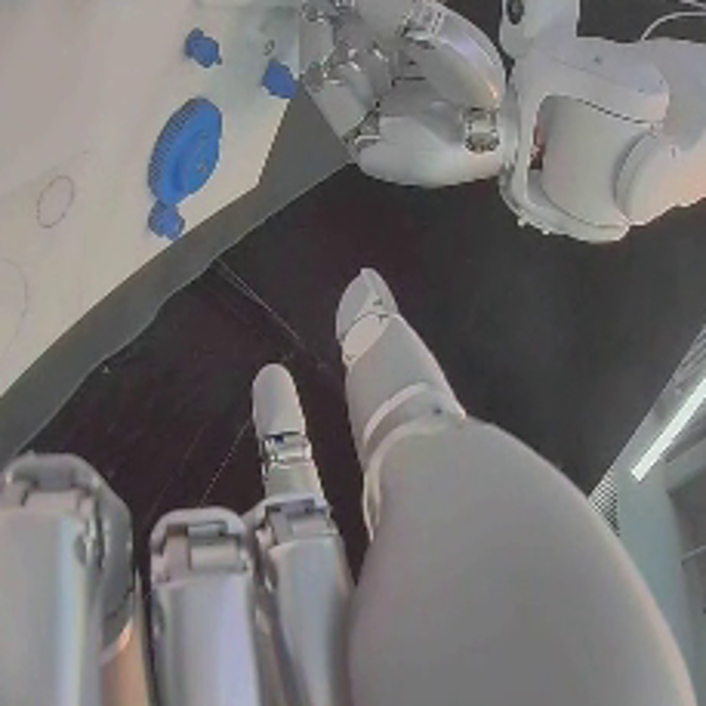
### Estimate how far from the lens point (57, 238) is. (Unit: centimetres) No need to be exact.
Approximately 19 centimetres.

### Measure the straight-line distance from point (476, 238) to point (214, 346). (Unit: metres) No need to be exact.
Approximately 0.67 metres.

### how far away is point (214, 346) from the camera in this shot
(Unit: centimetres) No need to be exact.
Approximately 91 centimetres.

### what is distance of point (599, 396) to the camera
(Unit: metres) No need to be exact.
Approximately 1.12 metres.

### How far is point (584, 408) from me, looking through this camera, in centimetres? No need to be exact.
Approximately 114 centimetres.

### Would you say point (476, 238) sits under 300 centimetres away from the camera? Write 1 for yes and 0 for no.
1

